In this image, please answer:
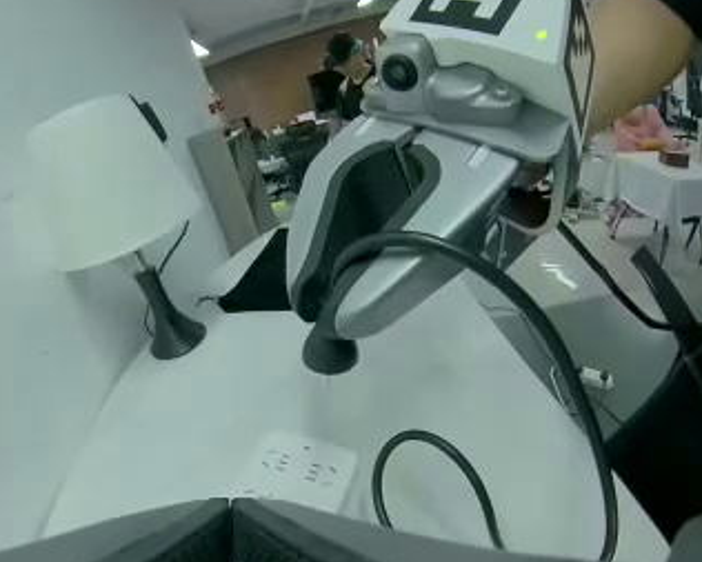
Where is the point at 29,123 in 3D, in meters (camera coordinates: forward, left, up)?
(0.322, 0.427, 0.258)

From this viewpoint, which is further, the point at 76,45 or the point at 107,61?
the point at 107,61

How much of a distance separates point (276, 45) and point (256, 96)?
2.666ft

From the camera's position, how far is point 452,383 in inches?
13.85

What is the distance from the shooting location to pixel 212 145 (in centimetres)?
109.3

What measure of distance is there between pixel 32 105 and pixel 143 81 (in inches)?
22.67

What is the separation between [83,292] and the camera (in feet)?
1.23

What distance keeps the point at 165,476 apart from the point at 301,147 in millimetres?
3203

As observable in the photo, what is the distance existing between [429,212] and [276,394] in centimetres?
28.9

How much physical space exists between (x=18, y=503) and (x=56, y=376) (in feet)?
0.53

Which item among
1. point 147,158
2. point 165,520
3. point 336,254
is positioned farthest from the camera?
point 147,158

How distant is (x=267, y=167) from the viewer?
11.202 feet

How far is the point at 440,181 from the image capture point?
147mm

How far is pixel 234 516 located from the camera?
0.09 m

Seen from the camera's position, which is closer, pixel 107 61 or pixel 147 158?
pixel 147 158

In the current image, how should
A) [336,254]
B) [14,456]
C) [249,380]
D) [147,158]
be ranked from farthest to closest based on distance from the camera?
[249,380] → [147,158] → [14,456] → [336,254]

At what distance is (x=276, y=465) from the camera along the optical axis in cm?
25.3

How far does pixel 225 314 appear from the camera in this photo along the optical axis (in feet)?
1.71

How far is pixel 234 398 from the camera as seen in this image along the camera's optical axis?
1.170 feet

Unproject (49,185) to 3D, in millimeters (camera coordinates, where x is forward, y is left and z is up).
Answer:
(259, 304, 119)

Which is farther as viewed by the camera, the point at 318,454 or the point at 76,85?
the point at 76,85

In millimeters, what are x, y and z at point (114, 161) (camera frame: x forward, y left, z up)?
(289, 235, 139)

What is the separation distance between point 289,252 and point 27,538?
0.39 meters
